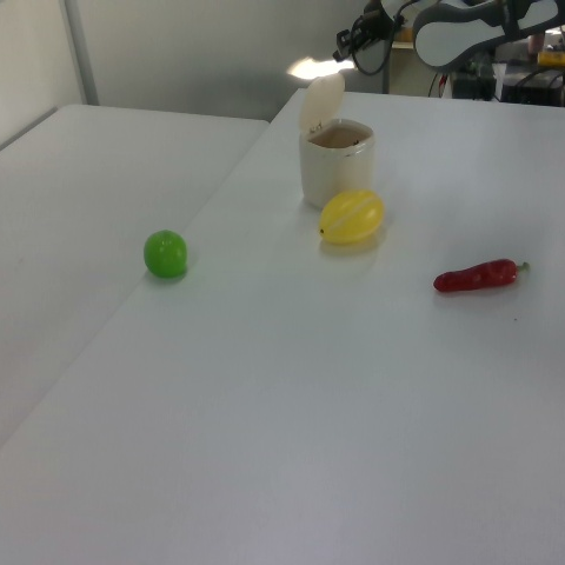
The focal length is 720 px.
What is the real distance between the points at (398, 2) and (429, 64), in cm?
13.9
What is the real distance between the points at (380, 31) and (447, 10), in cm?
19.0
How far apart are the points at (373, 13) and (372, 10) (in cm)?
0.6
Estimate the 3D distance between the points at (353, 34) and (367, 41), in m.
0.03
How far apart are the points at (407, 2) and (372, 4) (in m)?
0.08
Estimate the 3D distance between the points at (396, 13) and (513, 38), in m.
0.23
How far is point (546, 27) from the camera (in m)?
0.98
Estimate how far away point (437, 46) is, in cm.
106.0
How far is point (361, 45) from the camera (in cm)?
128.2
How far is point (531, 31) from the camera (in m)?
0.99
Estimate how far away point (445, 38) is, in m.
1.05
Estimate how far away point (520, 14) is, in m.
0.98
